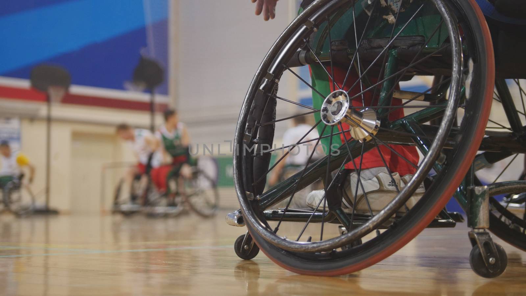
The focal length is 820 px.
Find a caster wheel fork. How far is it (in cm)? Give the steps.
Position in the image: (481, 238)
Edge pixels: (474, 187), (490, 276)
Size in the image = √((490 − 474)² + (276 − 187)²) = 90 px
Physical size ≈ 19.7 cm
Distance = focal length × physical size ÷ size in the image = 820 × 19.7 ÷ 90 = 179.5 cm
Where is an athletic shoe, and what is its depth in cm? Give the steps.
Position in the image: (416, 193)
Edge pixels: (409, 174), (415, 204)
Size in the image = √((415 − 409)² + (204 − 174)²) = 31 px
Physical size ≈ 6.9 cm
Distance = focal length × physical size ÷ size in the image = 820 × 6.9 ÷ 31 = 182.5 cm
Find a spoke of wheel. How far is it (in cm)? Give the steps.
Position in the image: (327, 178)
Edge pixels: (321, 240), (332, 125)
Size in the image = √((332 − 321)² + (240 − 125)²) = 116 px
Physical size ≈ 26.4 cm
Distance = focal length × physical size ÷ size in the image = 820 × 26.4 ÷ 116 = 186.6 cm
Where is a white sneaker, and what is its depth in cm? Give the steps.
Position in the image: (373, 191)
Edge pixels: (306, 200), (423, 187)
Size in the image = √((423 − 306)² + (200 − 187)²) = 118 px
Physical size ≈ 27.5 cm
Distance = focal length × physical size ÷ size in the image = 820 × 27.5 ÷ 118 = 191.1 cm
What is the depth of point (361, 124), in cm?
178.0
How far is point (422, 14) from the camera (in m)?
1.920
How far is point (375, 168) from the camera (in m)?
1.964
